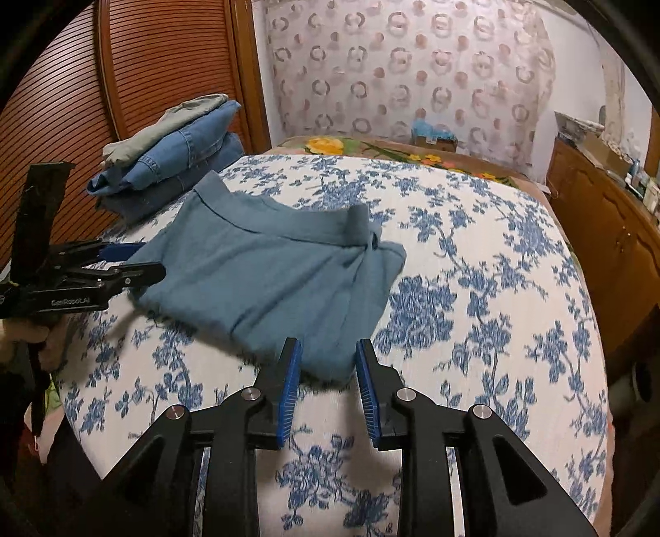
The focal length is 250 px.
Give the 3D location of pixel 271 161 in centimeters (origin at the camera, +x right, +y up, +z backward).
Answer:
(-10.0, 22.2, -42.8)

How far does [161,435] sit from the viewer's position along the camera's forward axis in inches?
2.13

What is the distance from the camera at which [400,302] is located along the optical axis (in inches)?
7.36

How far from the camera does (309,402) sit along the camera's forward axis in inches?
5.66

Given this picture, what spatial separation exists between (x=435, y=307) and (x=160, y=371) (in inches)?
8.41

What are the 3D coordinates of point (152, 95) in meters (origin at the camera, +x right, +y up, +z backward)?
(-0.696, 0.749, -0.641)

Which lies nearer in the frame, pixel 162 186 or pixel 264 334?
pixel 264 334

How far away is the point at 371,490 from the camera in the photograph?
104mm

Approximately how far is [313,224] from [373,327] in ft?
0.35

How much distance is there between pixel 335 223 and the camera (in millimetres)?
219

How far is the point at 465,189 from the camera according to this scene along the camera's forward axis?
0.31 m

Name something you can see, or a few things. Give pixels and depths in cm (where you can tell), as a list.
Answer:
- patterned curtain (413, 70): 144.3 cm
- slatted wooden door (144, 74)

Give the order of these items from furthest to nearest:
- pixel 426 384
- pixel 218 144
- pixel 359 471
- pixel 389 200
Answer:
pixel 218 144
pixel 389 200
pixel 426 384
pixel 359 471

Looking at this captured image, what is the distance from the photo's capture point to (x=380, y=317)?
0.18 meters

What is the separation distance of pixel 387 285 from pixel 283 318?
0.267 feet

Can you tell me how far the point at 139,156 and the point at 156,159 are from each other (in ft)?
0.09

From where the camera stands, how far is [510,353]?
0.15m

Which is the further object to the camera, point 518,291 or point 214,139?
point 214,139
